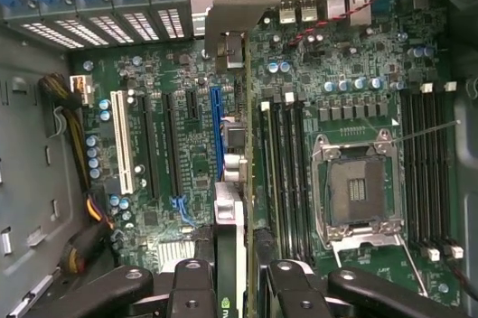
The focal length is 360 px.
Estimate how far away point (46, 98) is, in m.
0.253
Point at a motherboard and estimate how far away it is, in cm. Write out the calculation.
Pixel: (351, 181)
Edge pixels: (89, 158), (453, 149)
Apparent size = sqrt((453 - 89)**2 + (158 - 149)**2) = 364 px
Real size ~ 31.5 cm
Depth = focal length * real size / apparent size = 360 * 31.5 / 364 = 31.2 cm
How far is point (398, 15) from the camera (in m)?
0.302
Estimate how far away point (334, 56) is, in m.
0.304
